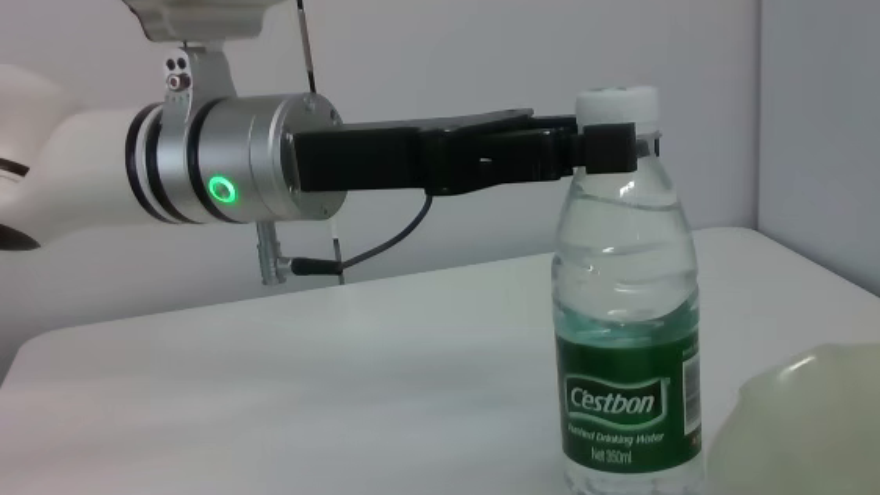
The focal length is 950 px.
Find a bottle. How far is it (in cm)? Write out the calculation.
Location: (623, 262)
Edges: (555, 319), (698, 314)
Size in pixels = sqrt((698 - 555)^2 + (319 - 314)^2) = 143 px
True size: about 5.5 cm
Distance from the camera = focal length * true size / size in pixels = 950 * 5.5 / 143 = 36.5 cm
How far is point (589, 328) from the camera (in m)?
0.357
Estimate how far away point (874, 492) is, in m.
0.444
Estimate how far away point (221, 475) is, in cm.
50.6
